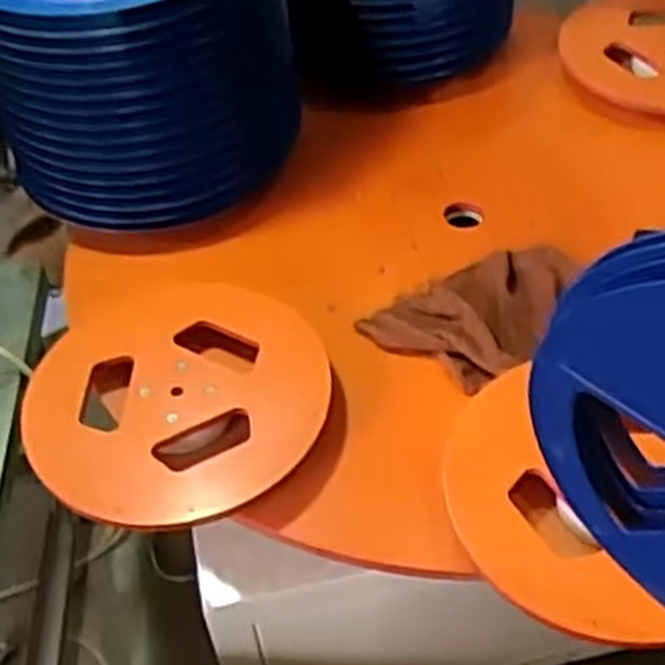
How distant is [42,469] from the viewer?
0.824m

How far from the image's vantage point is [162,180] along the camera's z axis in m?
1.005

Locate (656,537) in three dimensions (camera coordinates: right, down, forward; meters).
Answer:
(0.194, 0.122, 0.601)

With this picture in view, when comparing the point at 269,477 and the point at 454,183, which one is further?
the point at 454,183

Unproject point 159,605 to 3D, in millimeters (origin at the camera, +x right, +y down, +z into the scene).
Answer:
(-215, 340, 1264)

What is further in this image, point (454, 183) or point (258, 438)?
point (454, 183)

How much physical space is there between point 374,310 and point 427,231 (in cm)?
11.7

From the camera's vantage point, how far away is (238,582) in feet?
2.934

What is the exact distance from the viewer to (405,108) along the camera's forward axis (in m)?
1.180

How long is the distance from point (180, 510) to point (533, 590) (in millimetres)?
278

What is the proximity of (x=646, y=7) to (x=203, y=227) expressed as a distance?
0.609m

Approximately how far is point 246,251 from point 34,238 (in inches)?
28.51

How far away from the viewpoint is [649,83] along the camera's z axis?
1.152m

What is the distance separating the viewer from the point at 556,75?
45.13 inches

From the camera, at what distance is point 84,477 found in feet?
2.665

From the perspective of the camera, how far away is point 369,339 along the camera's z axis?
953 mm

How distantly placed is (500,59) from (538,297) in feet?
1.177

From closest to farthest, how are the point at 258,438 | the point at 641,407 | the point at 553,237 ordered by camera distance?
the point at 641,407 → the point at 258,438 → the point at 553,237

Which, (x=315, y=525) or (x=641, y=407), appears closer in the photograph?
(x=641, y=407)

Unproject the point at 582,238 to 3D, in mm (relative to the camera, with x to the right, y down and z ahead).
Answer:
(290, -109, 1159)

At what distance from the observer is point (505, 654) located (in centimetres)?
105.8

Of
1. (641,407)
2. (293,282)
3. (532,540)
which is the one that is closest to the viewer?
(641,407)

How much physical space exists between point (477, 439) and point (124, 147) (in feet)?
1.427
